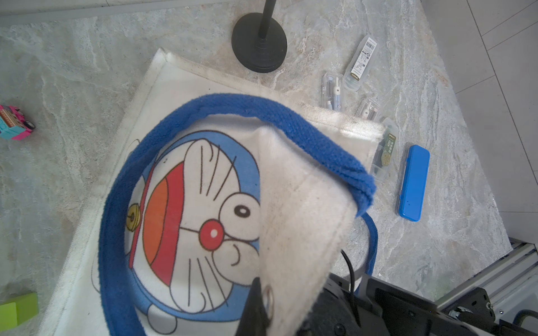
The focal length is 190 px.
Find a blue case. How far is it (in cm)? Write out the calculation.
Location: (413, 186)
Endpoints: (408, 219), (419, 146)
Size in pixels = √((419 − 408)² + (219 − 146)²) = 74 px
True size ≈ 16.0 cm
Distance from the camera = focal length × true size ÷ size in pixels = 190 × 16.0 ÷ 74 = 41.1 cm
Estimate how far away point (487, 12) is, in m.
0.431
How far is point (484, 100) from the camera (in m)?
0.476
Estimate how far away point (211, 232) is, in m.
0.126
